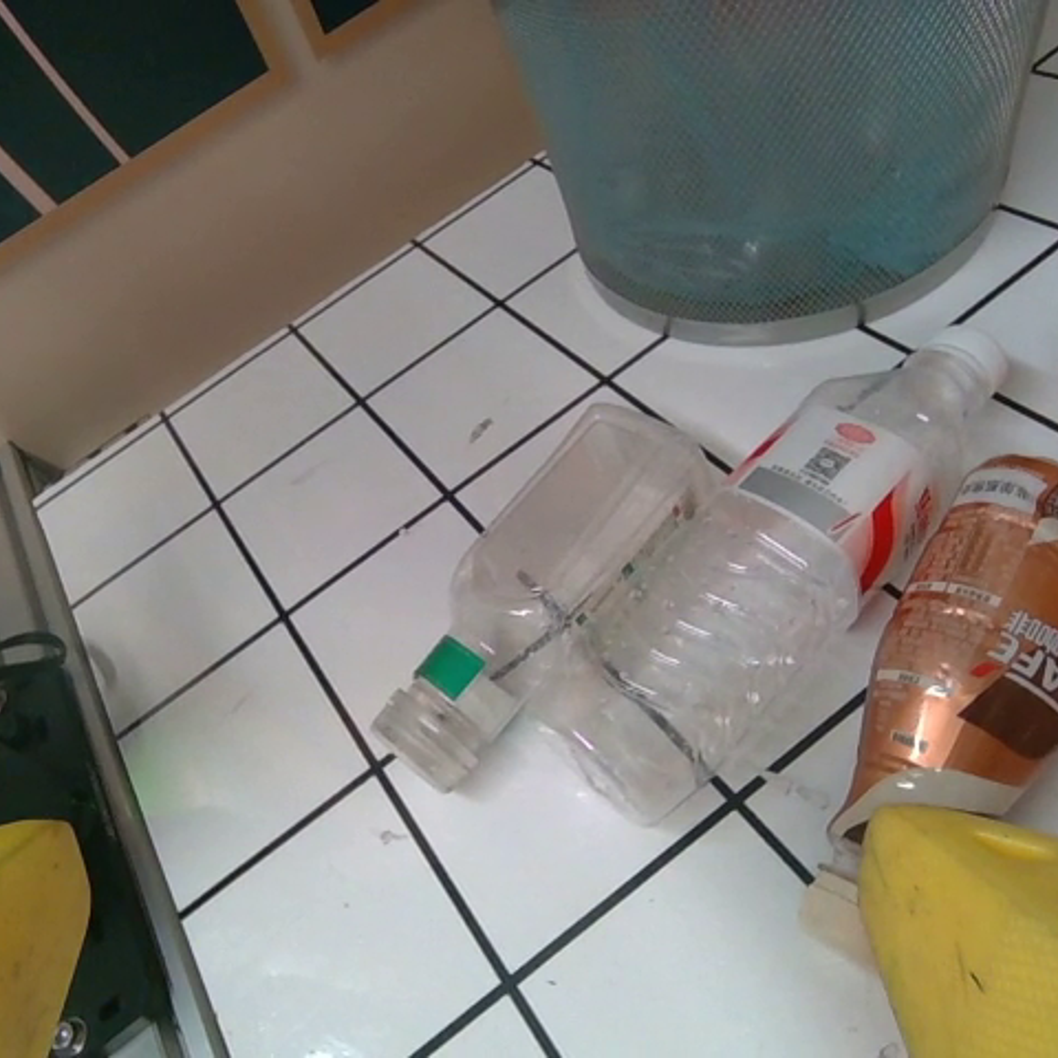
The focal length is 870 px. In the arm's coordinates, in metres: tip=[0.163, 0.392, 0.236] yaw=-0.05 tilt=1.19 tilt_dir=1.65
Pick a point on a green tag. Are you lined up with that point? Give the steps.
Green tag: at (450, 668)
Spot straight below the gripper: below the picture
Gap right in the picture ≈ -0.061 m
Gap up in the picture ≈ 0.139 m
Picture right, in the arm's axes = (cos(yaw), sin(yaw)) = (cos(-0.05), sin(-0.05)) = (0.999, -0.050)
Picture up, in the arm's axes = (-sin(yaw), cos(yaw)) = (0.050, 0.999)
Move = gap right × picture right + gap up × picture up = -0.061 × (0.999, -0.050) + 0.139 × (0.050, 0.999) = (-0.054, 0.142) m
New position = tip + move = (0.163, 0.392) + (-0.054, 0.142) = (0.109, 0.534) m
Distance to move = √((-0.054)² + 0.142²) = 0.152 m
Lined up (within 0.02 m)? 0.152 ≥ 0.02, so no
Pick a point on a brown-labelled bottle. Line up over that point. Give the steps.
Brown-labelled bottle: at (977, 640)
Spot straight below the gripper: below the picture
Gap right in the picture ≈ 0.107 m
Gap up in the picture ≈ 0.107 m
Picture right, in the arm's axes = (cos(yaw), sin(yaw)) = (cos(-0.05), sin(-0.05)) = (0.999, -0.050)
Picture up, in the arm's axes = (-sin(yaw), cos(yaw)) = (0.050, 0.999)
Move = gap right × picture right + gap up × picture up = 0.107 × (0.999, -0.050) + 0.107 × (0.050, 0.999) = (0.112, 0.102) m
New position = tip + move = (0.163, 0.392) + (0.112, 0.102) = (0.275, 0.494) m
Distance to move = √(0.112² + 0.102²) = 0.151 m
Already lined up (within 0.02 m)? 0.151 ≥ 0.02, so no
